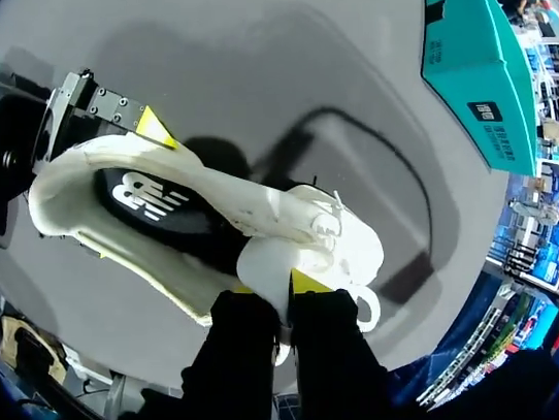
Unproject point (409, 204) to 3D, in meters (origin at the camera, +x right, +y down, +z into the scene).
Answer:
(0.185, -0.004, 0.272)

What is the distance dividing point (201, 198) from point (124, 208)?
0.066 metres

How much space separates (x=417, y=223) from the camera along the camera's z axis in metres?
0.287

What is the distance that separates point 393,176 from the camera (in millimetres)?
251

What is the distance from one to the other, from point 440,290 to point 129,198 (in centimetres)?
57.9

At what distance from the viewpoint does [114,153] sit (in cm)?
11.3

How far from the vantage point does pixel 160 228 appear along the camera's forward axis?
0.153 m

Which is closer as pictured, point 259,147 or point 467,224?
point 259,147

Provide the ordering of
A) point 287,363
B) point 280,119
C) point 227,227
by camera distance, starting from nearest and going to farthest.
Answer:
point 227,227 < point 280,119 < point 287,363

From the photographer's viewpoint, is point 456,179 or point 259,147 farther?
point 456,179

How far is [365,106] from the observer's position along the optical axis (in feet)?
0.709

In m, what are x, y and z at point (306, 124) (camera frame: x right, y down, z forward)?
(0.027, -0.085, 0.204)

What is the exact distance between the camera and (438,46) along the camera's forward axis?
0.186 metres

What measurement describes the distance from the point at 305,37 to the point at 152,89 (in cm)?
16.5

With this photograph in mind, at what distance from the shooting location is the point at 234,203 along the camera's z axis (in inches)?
5.18

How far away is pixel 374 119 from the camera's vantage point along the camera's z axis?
0.732ft

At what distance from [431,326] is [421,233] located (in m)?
0.368
